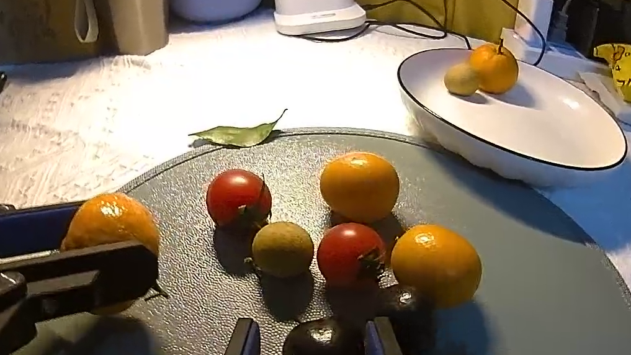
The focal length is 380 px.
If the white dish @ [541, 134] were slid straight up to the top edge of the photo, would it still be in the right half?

yes

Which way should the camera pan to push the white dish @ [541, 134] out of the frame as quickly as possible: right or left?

left

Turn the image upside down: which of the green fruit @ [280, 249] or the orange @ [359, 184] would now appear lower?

the orange

